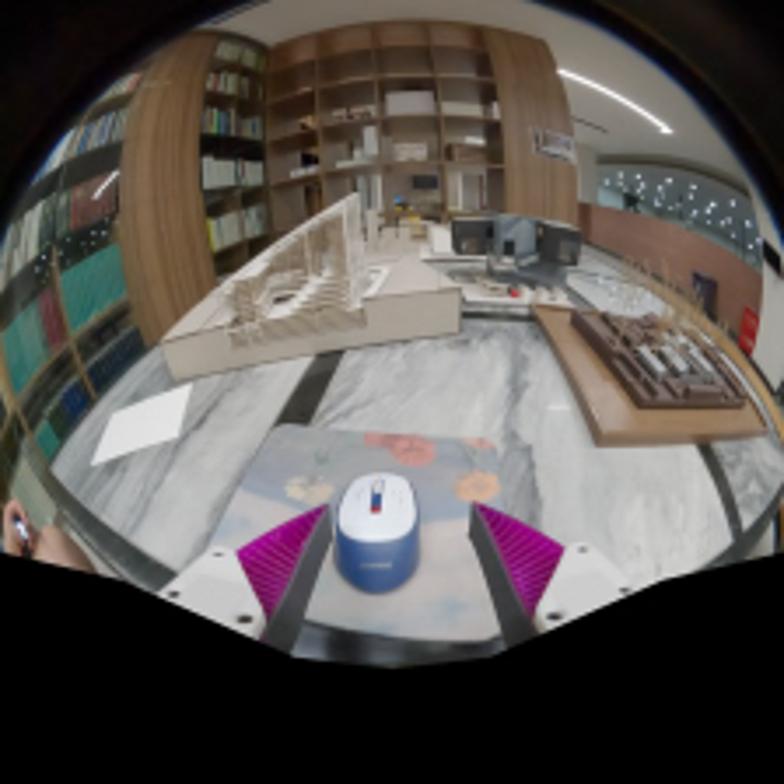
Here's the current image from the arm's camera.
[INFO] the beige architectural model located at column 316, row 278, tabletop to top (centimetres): 22
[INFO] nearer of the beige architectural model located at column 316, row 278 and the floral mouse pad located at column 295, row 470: floral mouse pad
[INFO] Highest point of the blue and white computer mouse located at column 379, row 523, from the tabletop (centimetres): 4
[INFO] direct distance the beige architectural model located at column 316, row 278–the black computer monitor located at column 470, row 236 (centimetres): 44
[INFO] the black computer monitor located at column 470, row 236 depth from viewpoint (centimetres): 70
